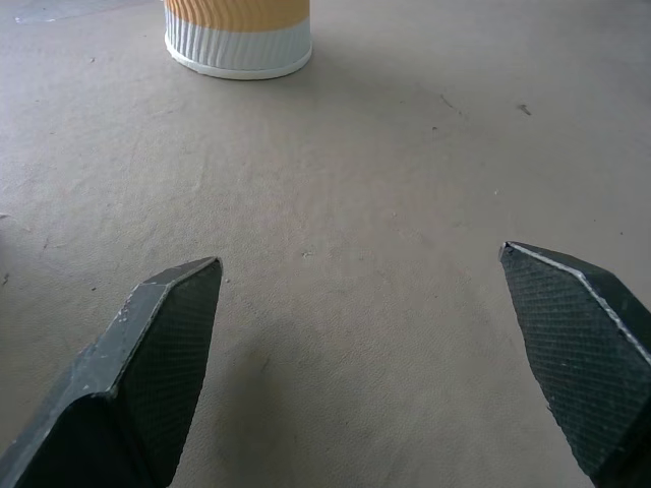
What's the camera depth reading for the surface at x=366, y=369? Roughly is fine.
0.11 m.

The surface at x=366, y=369 from the surface at x=67, y=310, distance? Roughly is fine.
0.08 m.

Is the separation between the surface at x=129, y=62 and the camera under 0.1 m?
No.

How far from the camera would you say the surface at x=134, y=385 is? Roughly is fine.
0.06 m.

What distance separates the surface at x=128, y=342 from the camera? Roughly is fine.
0.06 m.

